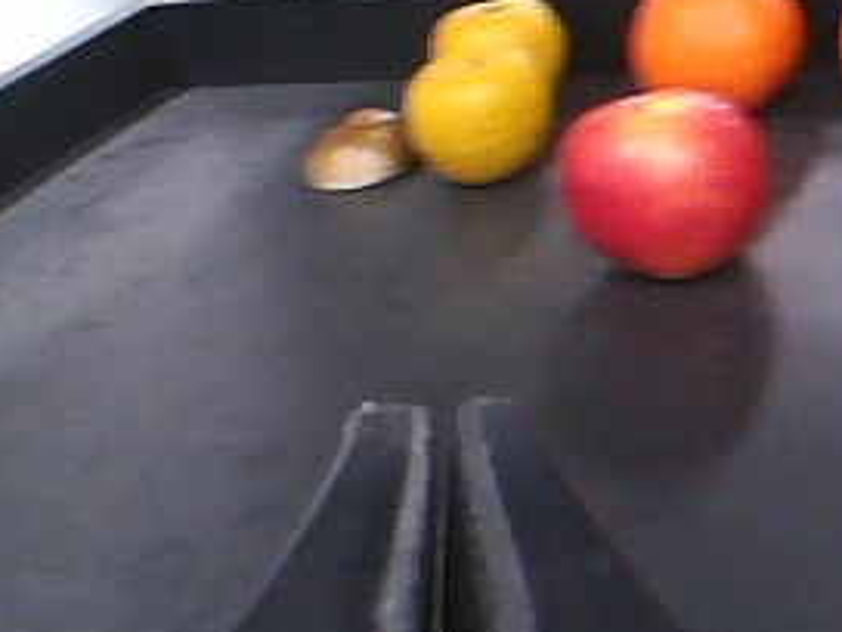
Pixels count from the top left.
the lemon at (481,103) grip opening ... 8.6 cm
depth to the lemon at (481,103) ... 86.0 cm
